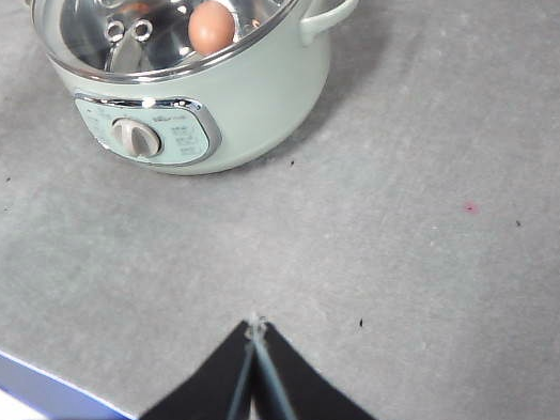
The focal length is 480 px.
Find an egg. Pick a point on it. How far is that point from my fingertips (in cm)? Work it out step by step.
Where the fingertips would meet: pixel (259, 330), depth ≈ 13.4 cm
Egg: pixel (211, 27), depth ≈ 42.7 cm
Ahead = object depth - fingertip depth = 42.7 - 13.4 = 29.3 cm
Right of the fingertips ≈ -4.3 cm
Down from the fingertips ≈ -21.2 cm
Total distance = √(ahead² + right² + down²) = √(29.3² + (-4.3)² + (-21.2)²) = 36.4 cm
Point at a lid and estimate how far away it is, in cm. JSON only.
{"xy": [167, 31], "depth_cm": 47.9}
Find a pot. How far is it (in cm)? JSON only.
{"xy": [189, 102], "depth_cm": 35.4}
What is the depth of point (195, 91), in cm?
35.0
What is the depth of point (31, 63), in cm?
57.9
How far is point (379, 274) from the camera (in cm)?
38.3
